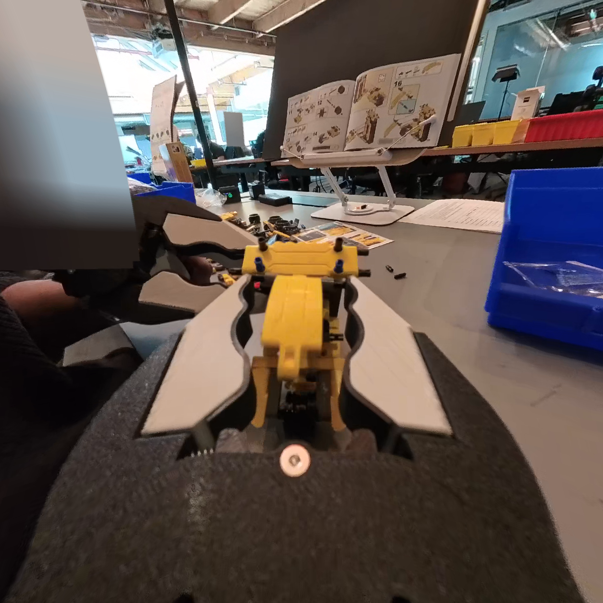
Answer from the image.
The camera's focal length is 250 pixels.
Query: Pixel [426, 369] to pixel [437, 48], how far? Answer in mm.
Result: 555
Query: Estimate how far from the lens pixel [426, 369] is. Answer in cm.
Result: 8
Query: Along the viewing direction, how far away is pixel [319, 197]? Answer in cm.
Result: 87
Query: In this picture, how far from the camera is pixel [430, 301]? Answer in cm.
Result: 30
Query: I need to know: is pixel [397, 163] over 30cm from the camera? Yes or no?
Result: yes
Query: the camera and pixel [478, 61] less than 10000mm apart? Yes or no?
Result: yes
